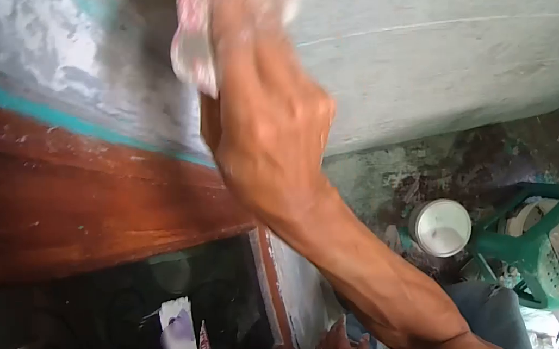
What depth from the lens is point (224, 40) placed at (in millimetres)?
167

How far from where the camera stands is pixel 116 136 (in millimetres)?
282

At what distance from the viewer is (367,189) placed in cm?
121.1

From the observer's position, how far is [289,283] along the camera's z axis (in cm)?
75.4

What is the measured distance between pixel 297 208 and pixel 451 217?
2.898 ft

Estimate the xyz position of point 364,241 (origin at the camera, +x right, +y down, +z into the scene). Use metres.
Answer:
(0.068, 0.055, 0.265)

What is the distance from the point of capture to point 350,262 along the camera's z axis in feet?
0.838

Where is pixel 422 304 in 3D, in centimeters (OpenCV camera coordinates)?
(12.7, 12.6, 27.8)

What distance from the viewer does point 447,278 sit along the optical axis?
1098 millimetres

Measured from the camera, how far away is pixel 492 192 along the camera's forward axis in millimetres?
1086

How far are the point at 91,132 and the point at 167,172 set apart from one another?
0.124m

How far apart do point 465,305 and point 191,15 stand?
0.857m

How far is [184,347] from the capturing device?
13.22 inches

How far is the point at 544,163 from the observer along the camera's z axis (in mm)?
1051

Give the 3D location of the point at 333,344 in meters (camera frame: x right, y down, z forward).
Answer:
(0.095, 0.369, 0.655)
